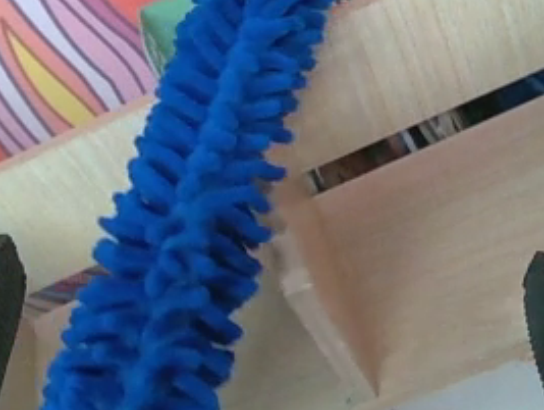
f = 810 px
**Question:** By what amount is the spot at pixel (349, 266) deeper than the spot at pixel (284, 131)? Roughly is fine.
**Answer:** 4 inches

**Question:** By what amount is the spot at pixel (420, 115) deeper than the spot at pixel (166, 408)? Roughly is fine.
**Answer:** 7 inches

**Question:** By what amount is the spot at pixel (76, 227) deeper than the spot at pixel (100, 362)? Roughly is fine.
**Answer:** 7 inches

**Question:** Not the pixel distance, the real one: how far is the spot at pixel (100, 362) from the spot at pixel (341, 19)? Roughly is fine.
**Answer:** 8 inches

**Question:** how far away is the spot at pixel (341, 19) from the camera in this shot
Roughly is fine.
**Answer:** 16 inches

